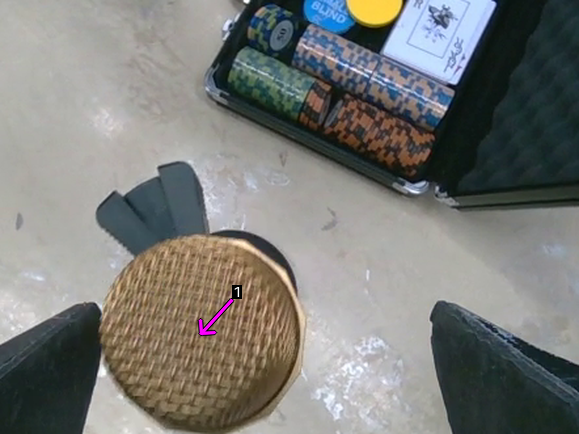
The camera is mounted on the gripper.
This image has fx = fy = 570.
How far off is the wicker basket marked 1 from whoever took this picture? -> Around 12.4 cm.
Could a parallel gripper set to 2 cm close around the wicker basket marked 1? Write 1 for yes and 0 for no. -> 0
